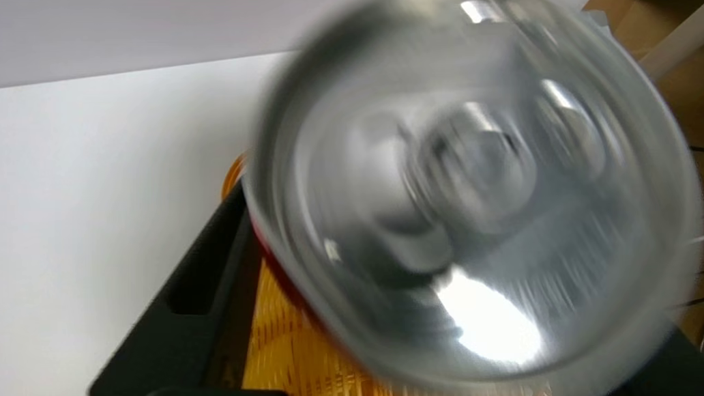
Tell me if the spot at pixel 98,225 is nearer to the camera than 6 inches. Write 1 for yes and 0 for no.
0

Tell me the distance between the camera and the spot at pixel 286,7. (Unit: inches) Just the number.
9.2

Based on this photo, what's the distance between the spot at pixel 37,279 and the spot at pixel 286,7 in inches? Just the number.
7.2

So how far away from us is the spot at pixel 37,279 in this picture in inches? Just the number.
8.2

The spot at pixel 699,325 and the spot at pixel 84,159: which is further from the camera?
spot at pixel 699,325

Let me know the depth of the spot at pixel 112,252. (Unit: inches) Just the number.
8.4

